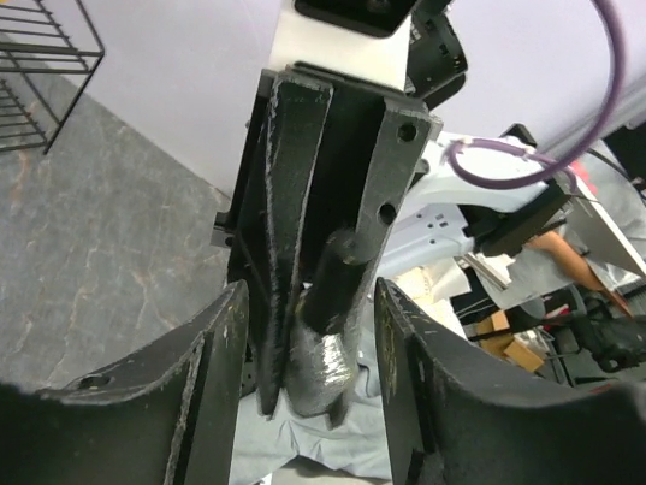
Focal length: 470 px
In this photo, of the point at (x=296, y=213) and the point at (x=535, y=392), the more distant one is the point at (x=296, y=213).
In this photo, of the point at (x=232, y=12) and the point at (x=379, y=312), the more distant one is the point at (x=232, y=12).
In this photo, of the point at (x=332, y=448) and the point at (x=641, y=273), the more distant one is the point at (x=641, y=273).
Between the point at (x=232, y=12) and the point at (x=641, y=273), the distance is 93.7 cm.
The point at (x=379, y=312) and the point at (x=535, y=392) sit about 7.0 cm from each other.
A string stretched from the point at (x=296, y=213) to the point at (x=187, y=3) would measure 59.3 cm.
